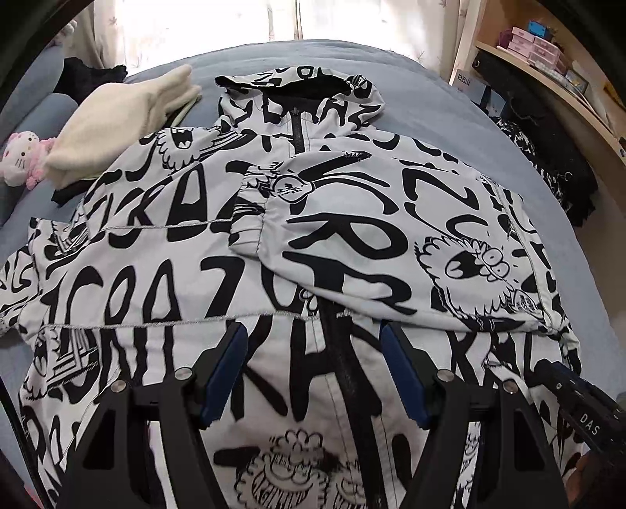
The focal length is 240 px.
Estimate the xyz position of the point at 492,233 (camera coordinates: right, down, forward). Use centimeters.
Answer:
(21.4, -2.8, 23.0)

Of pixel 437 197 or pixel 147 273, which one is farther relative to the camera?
pixel 437 197

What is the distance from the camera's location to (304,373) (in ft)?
0.47

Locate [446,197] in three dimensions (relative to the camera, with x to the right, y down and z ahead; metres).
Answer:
(0.161, -0.071, 0.254)

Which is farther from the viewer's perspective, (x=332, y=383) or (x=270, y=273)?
(x=270, y=273)

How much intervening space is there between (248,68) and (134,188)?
0.51m

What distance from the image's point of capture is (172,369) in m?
0.15

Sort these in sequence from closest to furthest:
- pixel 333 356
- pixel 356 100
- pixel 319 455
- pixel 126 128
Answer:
1. pixel 319 455
2. pixel 333 356
3. pixel 126 128
4. pixel 356 100

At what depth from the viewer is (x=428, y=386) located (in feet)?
0.21

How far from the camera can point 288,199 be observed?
229 mm

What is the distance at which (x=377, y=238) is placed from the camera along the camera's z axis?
7.97 inches

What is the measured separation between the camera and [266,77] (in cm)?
38.3

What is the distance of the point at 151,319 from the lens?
6.50 inches

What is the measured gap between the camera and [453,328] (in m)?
0.17

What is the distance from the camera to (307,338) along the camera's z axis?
16.7 cm

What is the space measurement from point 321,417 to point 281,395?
0.03 metres

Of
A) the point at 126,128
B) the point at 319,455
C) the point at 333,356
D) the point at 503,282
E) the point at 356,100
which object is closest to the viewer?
the point at 319,455

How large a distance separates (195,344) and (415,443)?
173mm

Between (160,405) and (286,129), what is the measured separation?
342 mm

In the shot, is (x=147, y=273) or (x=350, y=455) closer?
(x=350, y=455)

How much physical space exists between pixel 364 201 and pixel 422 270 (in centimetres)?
8.5

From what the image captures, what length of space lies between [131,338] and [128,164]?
226 millimetres

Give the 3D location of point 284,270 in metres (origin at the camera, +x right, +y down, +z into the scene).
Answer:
(-0.023, 0.013, 0.192)
